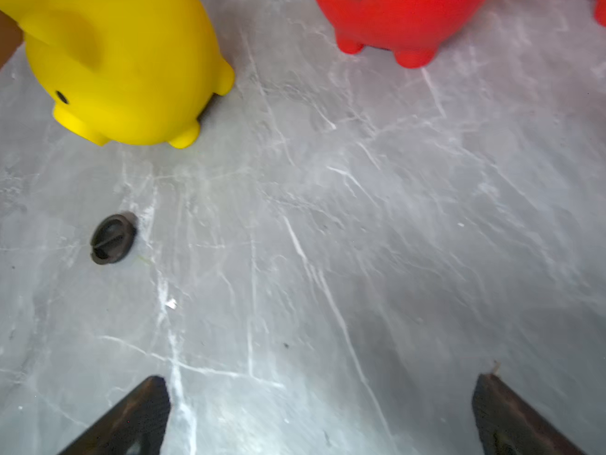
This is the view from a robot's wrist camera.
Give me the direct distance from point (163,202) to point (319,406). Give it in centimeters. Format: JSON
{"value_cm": 17.1}
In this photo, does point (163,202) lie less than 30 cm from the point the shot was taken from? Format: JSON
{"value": true}
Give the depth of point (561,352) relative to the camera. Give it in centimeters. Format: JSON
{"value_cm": 13.4}
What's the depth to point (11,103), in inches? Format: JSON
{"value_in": 14.1}
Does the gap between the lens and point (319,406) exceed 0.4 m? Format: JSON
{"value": false}
